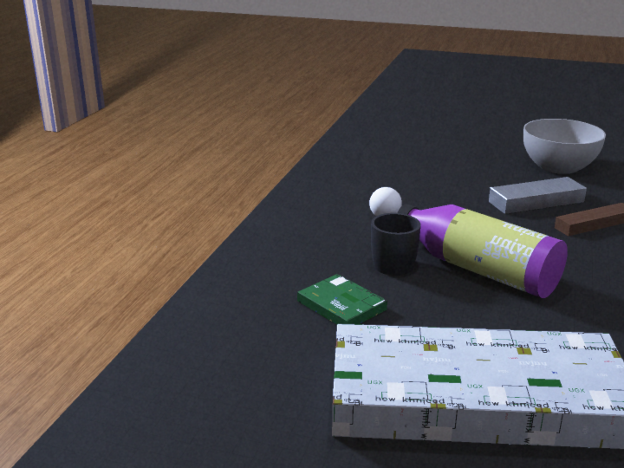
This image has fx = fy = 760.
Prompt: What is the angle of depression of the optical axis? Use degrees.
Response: 26

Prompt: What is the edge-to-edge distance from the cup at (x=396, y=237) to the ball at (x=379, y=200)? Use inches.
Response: 3.1

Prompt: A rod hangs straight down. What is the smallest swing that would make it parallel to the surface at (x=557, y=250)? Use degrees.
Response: 0

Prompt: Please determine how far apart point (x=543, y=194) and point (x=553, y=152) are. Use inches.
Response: 4.3

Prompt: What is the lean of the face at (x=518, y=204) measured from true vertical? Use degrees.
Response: 0

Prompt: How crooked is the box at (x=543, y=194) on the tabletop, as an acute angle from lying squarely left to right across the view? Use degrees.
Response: 18

